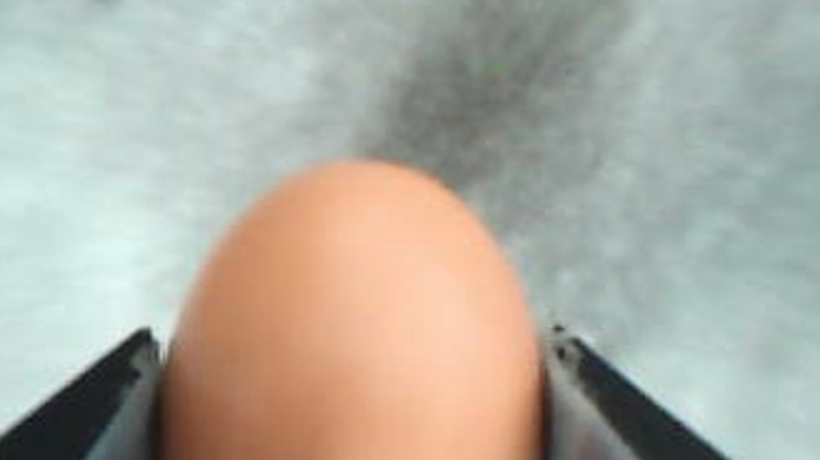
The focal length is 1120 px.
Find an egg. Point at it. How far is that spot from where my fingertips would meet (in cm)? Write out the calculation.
Where the fingertips would meet: at (364, 359), depth ~ 13.4 cm
Egg: at (353, 376), depth ~ 10.3 cm
Forward = object depth - fingertip depth = 10.3 - 13.4 = -3.1 cm
Right of the fingertips ~ -0.1 cm
Down from the fingertips ~ -0.4 cm
Distance = sqrt(forward**2 + right**2 + down**2) = sqrt((-3.1)**2 + (-0.1)**2 + (-0.4)**2) = 3.1 cm
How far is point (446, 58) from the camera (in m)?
0.156
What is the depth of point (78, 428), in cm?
10.2
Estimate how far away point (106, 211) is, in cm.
16.5
